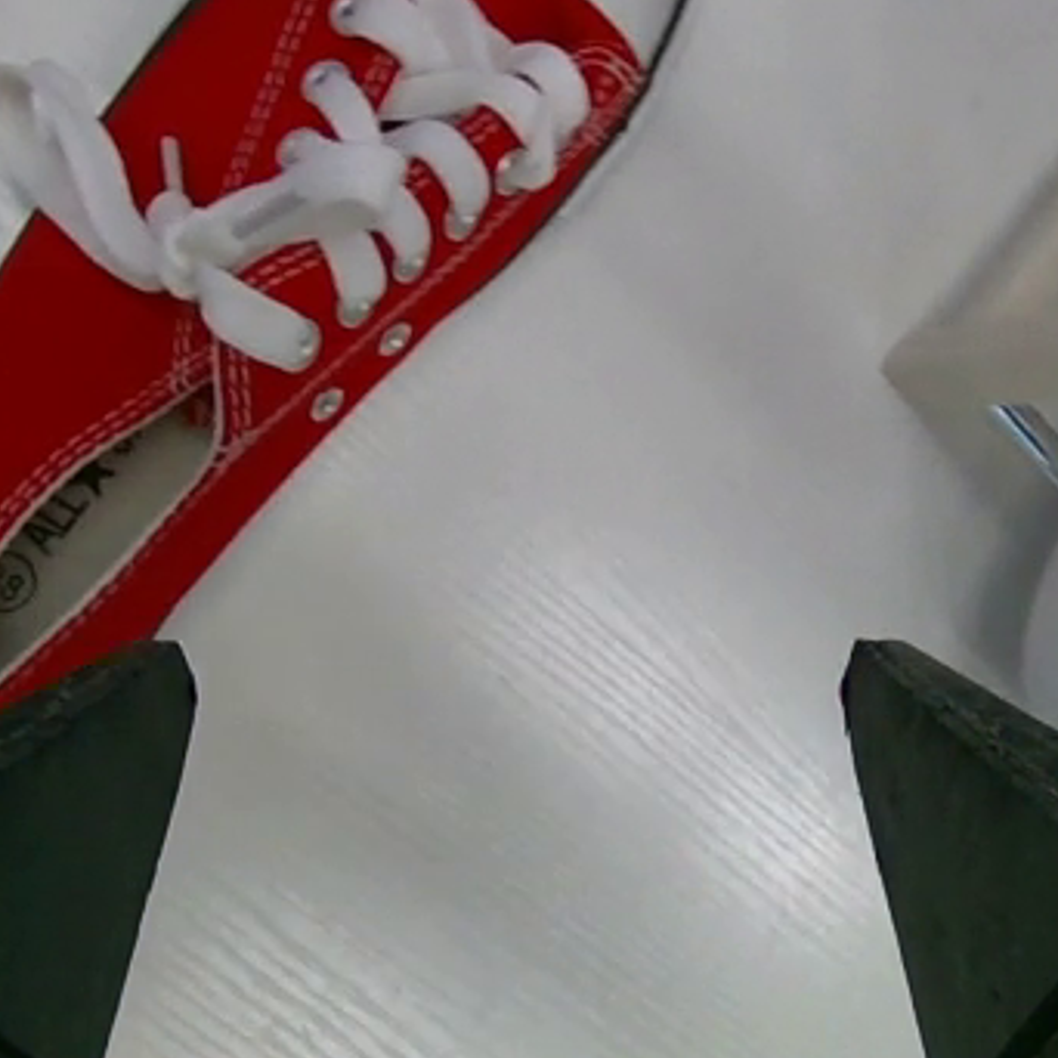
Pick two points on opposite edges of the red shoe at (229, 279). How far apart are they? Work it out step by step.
Actual span ≈ 8.7 cm
Endpoints: (11, 69), (356, 401)
Span in pixels = √((356 − 11)² + (401 − 69)²) = 479 px
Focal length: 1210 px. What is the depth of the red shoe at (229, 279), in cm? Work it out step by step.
Depth = focal length × actual span ÷ span in pixels = 1210 × 8.7 ÷ 479 = 22.0 cm
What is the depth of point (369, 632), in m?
0.288
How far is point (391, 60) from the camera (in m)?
0.233
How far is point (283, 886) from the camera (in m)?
0.286
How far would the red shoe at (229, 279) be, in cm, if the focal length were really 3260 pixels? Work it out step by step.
Depth = focal length × actual span ÷ span in pixels = 3260 × 8.7 ÷ 479 = 59.2 cm
